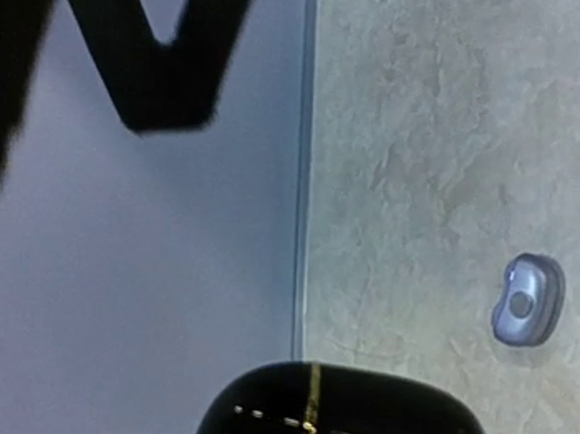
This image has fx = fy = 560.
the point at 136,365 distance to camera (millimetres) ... 528
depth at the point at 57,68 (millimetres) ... 515
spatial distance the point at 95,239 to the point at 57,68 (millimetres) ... 174
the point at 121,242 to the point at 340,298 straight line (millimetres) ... 221
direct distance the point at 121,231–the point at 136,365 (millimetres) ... 132
